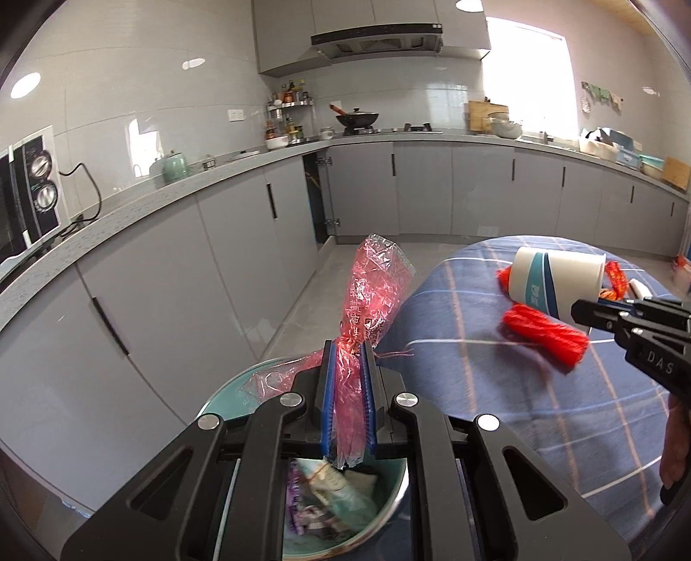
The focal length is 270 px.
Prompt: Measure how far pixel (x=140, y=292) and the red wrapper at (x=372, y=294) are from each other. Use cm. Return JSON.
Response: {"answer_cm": 56.8}

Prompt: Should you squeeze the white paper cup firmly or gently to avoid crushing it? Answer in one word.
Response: Gently

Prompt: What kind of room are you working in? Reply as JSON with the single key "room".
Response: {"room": "kitchen"}

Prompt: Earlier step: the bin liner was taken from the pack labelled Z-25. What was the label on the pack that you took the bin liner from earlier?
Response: Z-25

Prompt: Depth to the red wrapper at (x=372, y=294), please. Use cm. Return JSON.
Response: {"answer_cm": 15.1}

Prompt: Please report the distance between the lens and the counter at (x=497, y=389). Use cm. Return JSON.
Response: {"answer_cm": 20.0}

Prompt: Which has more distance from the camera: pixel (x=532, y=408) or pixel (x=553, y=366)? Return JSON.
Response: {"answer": "pixel (x=553, y=366)"}

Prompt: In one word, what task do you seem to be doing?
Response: Cleaning

